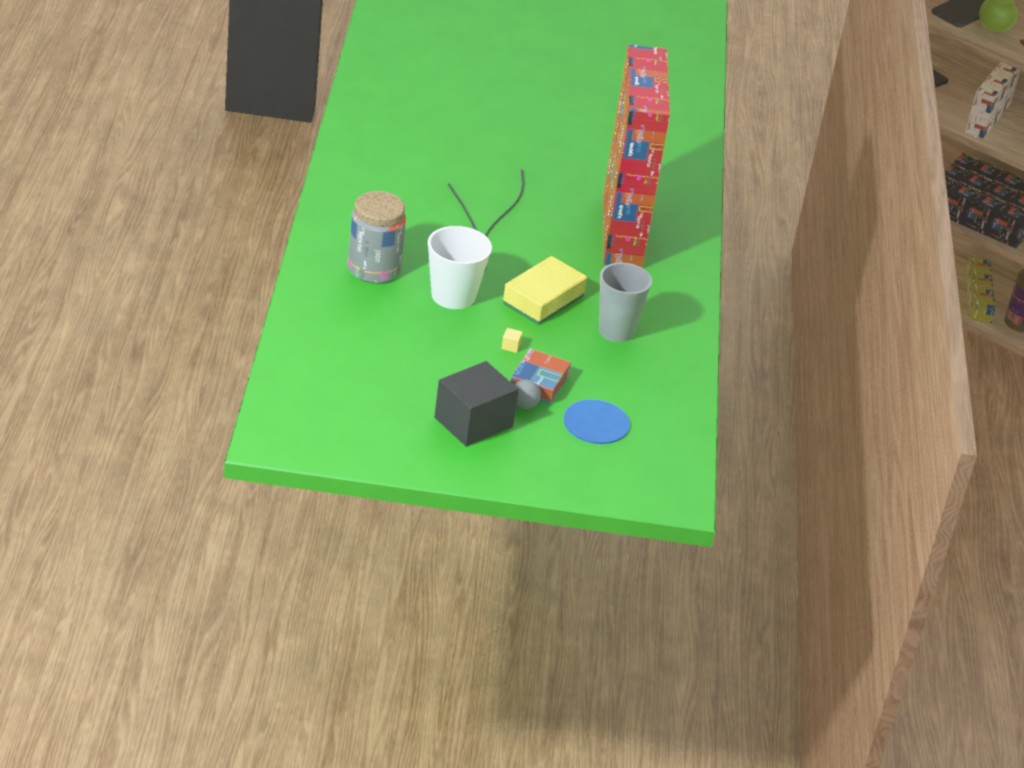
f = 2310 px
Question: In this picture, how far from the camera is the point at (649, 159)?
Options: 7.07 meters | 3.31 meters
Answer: 3.31 meters

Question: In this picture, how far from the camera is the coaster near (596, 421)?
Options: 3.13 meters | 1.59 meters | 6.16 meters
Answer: 3.13 meters

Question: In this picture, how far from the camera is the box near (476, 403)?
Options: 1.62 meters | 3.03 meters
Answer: 3.03 meters

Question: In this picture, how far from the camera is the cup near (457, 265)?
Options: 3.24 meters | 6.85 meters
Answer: 3.24 meters

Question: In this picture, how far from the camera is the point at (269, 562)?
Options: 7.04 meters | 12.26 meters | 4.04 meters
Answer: 4.04 meters

